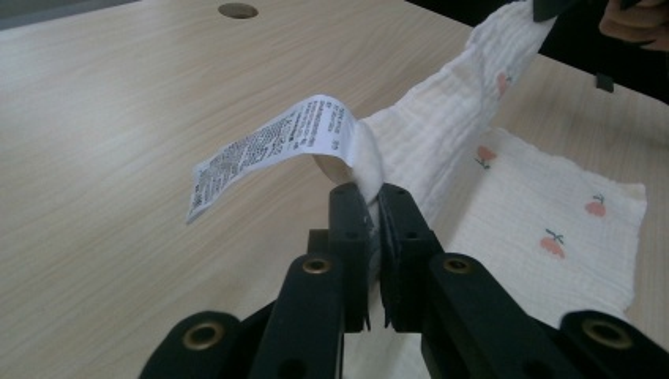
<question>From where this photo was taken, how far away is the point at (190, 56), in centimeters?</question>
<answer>34.8</answer>
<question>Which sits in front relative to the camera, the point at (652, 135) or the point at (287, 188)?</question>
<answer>point at (287, 188)</answer>
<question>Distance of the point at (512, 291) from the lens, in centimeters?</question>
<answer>21.7</answer>
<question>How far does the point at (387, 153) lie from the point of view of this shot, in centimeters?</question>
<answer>16.2</answer>
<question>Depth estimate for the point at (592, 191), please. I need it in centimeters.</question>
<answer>29.4</answer>
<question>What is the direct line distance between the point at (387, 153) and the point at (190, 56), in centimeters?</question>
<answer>28.0</answer>
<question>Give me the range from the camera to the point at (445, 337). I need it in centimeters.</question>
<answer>6.7</answer>
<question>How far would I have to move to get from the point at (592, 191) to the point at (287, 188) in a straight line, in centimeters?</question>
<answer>26.1</answer>
